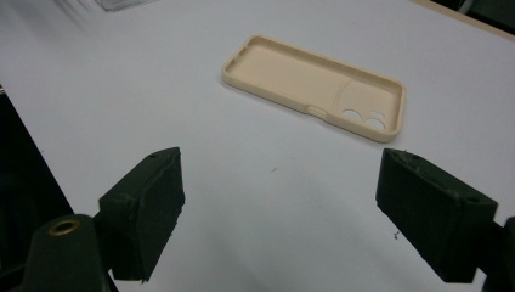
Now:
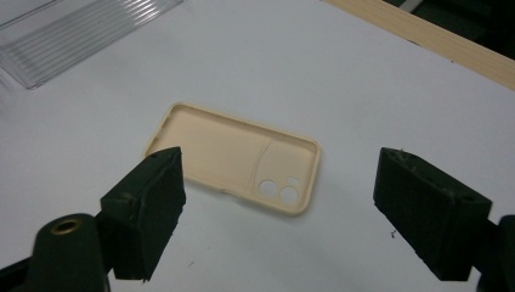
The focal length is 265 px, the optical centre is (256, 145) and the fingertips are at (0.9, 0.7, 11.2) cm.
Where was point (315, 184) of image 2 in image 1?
[403, 117]
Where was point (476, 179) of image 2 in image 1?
out of view
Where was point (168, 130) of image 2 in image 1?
[245, 58]
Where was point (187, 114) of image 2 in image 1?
[265, 48]
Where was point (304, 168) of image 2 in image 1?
[387, 106]
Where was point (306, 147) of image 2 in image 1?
[388, 90]
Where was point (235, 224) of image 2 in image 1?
[320, 141]
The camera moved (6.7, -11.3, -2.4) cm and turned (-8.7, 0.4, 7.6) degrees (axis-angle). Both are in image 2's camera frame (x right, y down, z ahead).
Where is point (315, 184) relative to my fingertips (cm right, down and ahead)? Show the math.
Same point in image 1: (403, 117)
Lens distortion: small
Corrected for the turn = (403, 117) rotated by (8.7, -0.4, -7.6) degrees = (398, 56)
Shift in y = 56 − 184 = -128 px
Pixels from centre = 56 − 145 = -89 px
Depth = (focal length × move down − pixels from centre × move ahead) / shift = (265 × (-11.3) − (-89) × (-2.4)) / (-128) = (-2994.5 − 213.6) / (-128) = -3208.1 / (-128) = 25.1 cm
Right of the camera = (x − centre x) × depth / focal length = (315 − 256) × 25.1 / 265 = 5.6 cm
Down from the camera = (y − centre y) × depth / focal length = (184 − 145) × 25.1 / 265 = 3.7 cm
Offset = (right, down, depth) − fingertips = (5.6, 3.7, 25.1) − (0.9, 0.7, 11.2) = (4.7, 3.0, 13.9) cm
Between the fingers? no
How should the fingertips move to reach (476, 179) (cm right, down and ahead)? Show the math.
Same point in image 1: out of view, so can't triangulate
Depth by eye ≈ 25.9 cm
Right of the camera ≈ 21.7 cm
Down from the camera ≈ 3.4 cm
Offset = (right, down, depth) − fingertips = (21.7, 3.4, 25.9) − (0.9, 0.7, 11.2) = (20.8, 2.7, 14.7) cm
Between the fingers? no
